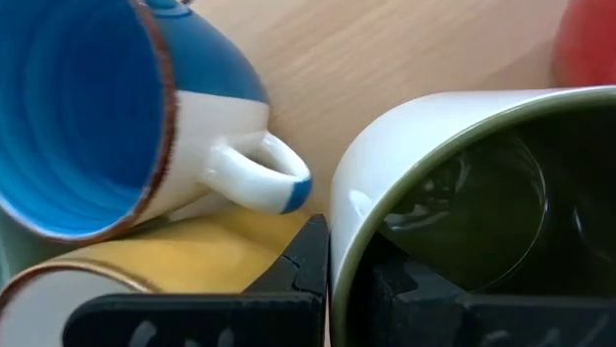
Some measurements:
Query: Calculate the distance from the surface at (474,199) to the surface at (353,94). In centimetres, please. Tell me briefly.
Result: Measured in 3D, the distance from the surface at (474,199) to the surface at (353,94) is 8 centimetres.
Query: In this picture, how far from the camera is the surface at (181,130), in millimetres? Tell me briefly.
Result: The distance between the lens and the surface at (181,130) is 89 millimetres.
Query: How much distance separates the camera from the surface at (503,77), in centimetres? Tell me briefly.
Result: Measured from the camera, the surface at (503,77) is 15 centimetres away.
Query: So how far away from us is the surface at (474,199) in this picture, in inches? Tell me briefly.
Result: The distance from the camera to the surface at (474,199) is 5 inches.
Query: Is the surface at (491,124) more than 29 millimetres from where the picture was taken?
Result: yes
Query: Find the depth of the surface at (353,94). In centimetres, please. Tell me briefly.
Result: The distance between the lens and the surface at (353,94) is 17 centimetres.
